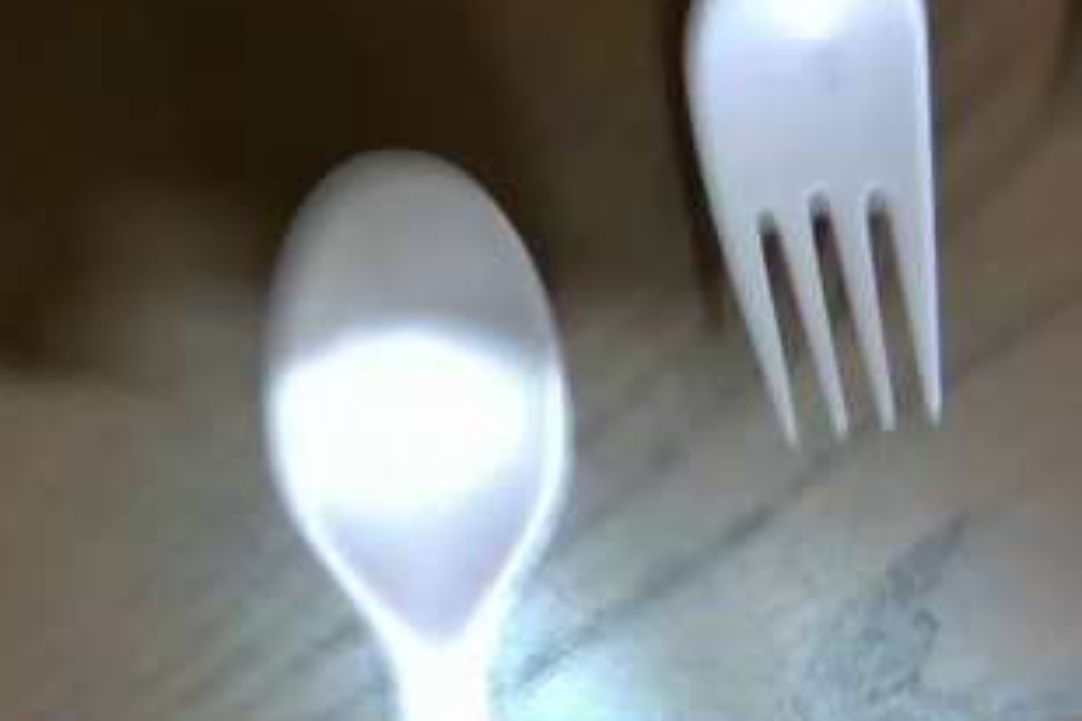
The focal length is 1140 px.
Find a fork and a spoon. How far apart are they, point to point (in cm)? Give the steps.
Fork: at (803, 29), depth ≈ 11.8 cm
Spoon: at (414, 379), depth ≈ 12.3 cm
Offset in the image plane ≈ 5.5 cm
Depth offset = 12.3 - 11.8 = 0.5 cm
Distance = sqrt(offset in the image plane^2 + depth offset^2) = sqrt(5.5^2 + 0.5^2) = 5.5 cm
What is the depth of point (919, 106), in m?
0.122
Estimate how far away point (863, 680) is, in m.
0.147
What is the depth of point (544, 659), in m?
0.145
